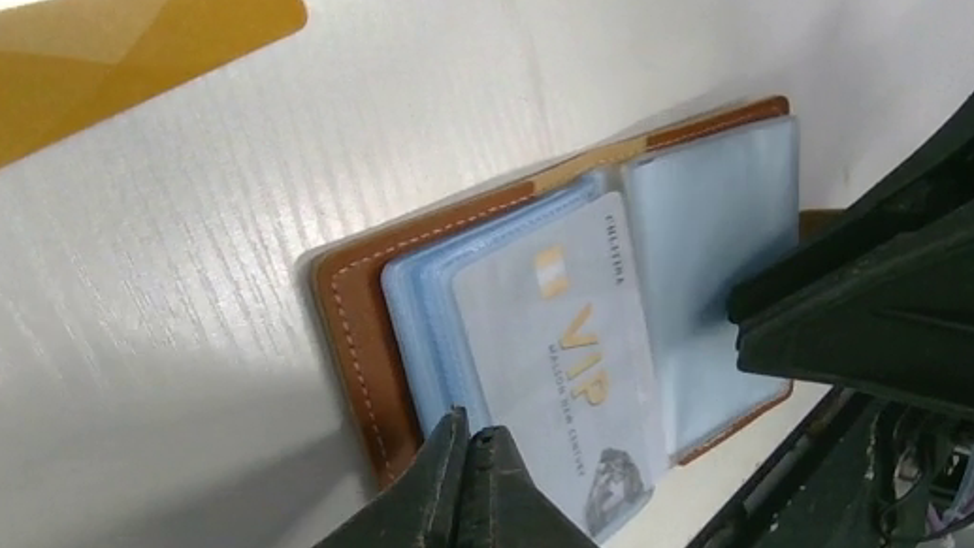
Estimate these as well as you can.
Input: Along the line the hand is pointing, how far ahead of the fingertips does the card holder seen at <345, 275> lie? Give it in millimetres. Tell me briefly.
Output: 21mm along the approach axis.
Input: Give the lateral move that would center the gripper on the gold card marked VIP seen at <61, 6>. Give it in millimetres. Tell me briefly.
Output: Should be 60mm to the left.
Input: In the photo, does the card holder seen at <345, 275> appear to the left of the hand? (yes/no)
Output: Yes.
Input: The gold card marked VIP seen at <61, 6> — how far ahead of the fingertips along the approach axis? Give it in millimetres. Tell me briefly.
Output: About 26mm.
